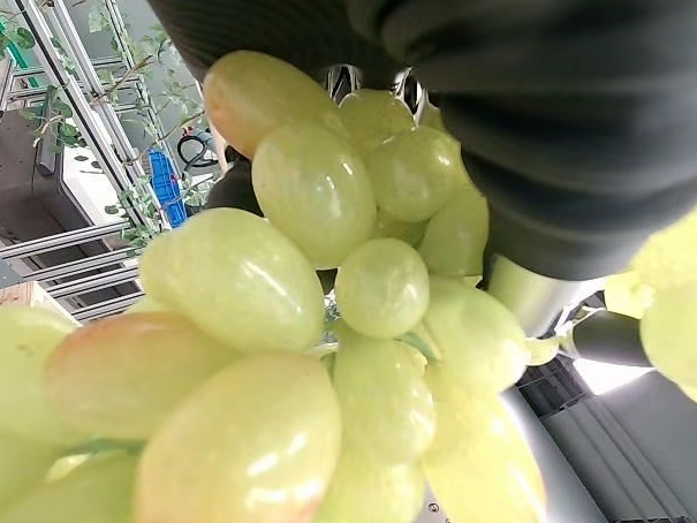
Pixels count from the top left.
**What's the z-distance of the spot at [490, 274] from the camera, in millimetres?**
69 mm.

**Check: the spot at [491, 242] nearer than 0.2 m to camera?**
Yes.

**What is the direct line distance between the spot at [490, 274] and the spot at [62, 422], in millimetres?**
75 mm.

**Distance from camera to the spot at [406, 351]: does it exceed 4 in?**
No.

